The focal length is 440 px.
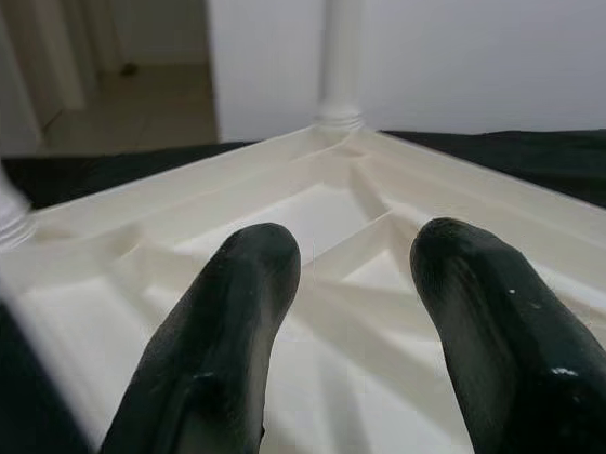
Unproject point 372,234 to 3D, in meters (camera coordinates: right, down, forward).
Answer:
(0.049, 0.005, 0.310)

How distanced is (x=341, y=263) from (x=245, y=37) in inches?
12.22

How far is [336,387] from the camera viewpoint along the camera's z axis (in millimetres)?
202

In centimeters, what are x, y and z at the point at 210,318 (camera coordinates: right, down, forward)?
(-1.3, 1.3, 6.4)

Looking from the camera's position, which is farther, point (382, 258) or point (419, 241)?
point (382, 258)

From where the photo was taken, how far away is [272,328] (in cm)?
7.9

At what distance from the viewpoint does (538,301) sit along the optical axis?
6.4 centimetres

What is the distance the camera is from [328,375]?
0.678 feet

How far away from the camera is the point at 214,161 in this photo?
1.144 feet

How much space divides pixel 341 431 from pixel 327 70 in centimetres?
35.7

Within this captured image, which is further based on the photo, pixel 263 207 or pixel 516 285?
pixel 263 207

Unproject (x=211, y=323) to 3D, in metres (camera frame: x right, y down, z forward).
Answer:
(-0.013, 0.014, 0.064)

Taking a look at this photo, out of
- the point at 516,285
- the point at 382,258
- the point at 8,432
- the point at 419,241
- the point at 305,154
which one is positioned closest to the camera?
the point at 516,285

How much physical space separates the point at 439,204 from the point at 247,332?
32.6 centimetres

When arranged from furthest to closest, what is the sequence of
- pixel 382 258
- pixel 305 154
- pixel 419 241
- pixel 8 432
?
pixel 305 154 > pixel 382 258 > pixel 8 432 > pixel 419 241

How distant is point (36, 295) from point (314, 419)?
17.7 centimetres

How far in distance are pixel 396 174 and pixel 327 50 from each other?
0.145 m

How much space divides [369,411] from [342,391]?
0.048 feet

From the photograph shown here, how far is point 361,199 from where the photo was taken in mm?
378

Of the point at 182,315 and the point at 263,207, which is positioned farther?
the point at 263,207

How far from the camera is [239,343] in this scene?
6.2 cm

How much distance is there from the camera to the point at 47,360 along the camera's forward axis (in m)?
0.222

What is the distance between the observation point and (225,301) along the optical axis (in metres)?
0.067
